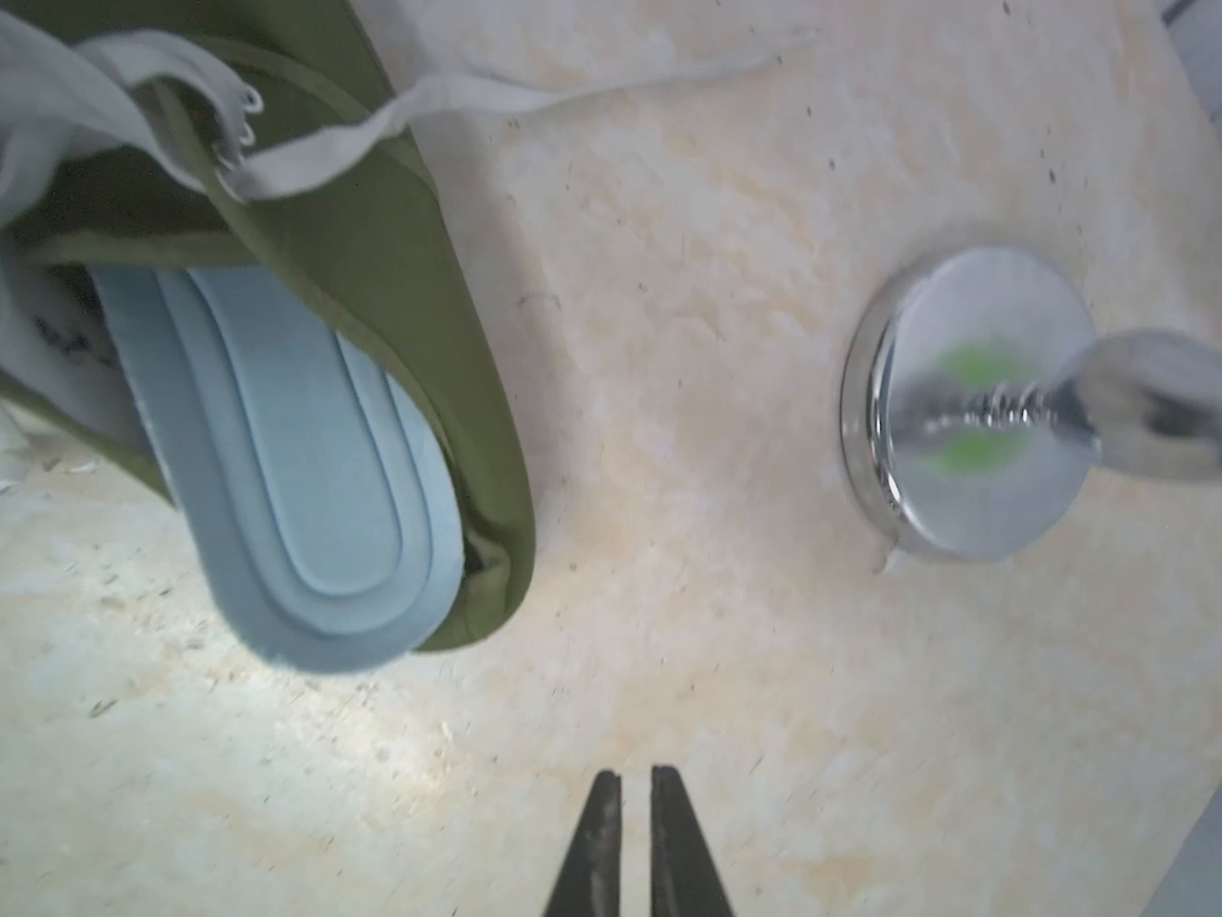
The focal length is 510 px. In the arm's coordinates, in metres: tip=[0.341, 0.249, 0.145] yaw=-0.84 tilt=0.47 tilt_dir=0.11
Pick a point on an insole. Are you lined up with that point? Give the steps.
Insole: pixel (299, 450)
Spot straight below the gripper: (556, 583)
Error right in the picture ≈ -0.079 m
Error up in the picture ≈ 0.054 m
Picture right, in the arm's axes = (cos(yaw), sin(yaw)) = (cos(-0.84), sin(-0.84)) = (0.667, -0.745)
Picture up, in the arm's axes = (-sin(yaw), cos(yaw)) = (0.745, 0.667)
Move = error right · picture right + error up · picture up = -0.079 · (0.667, -0.745) + 0.054 · (0.745, 0.667) = (-0.012, 0.095) m
Goal = tip + move = (0.341, 0.249) + (-0.012, 0.095) = (0.329, 0.344) m
Length of the move = √((-0.012)² + 0.095²) = 0.096 m
Lined up (within 0.02 m)? 0.096 ≥ 0.02, so no
